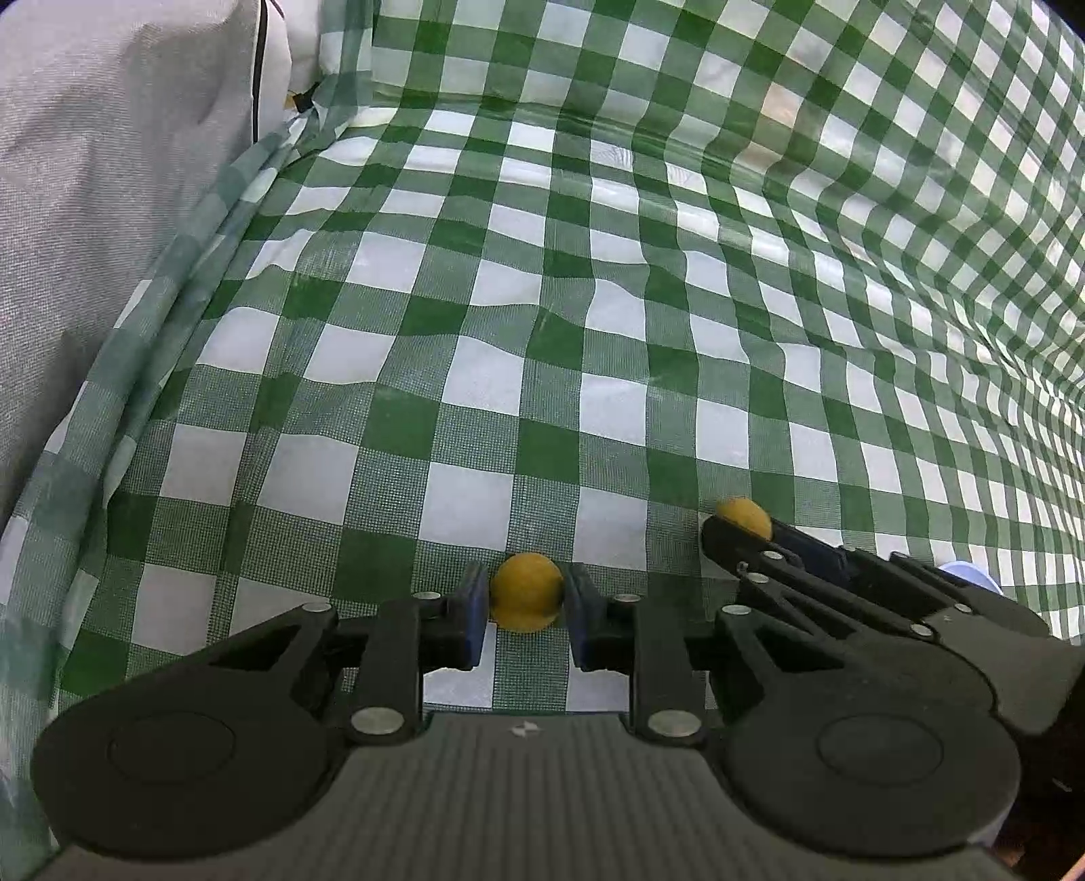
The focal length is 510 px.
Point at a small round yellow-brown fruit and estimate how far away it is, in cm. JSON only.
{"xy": [525, 588], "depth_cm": 15.0}
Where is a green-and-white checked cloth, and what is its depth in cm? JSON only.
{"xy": [570, 273], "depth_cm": 26.0}
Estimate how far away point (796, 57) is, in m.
0.26
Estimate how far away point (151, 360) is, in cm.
17.1
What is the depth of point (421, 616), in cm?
10.0
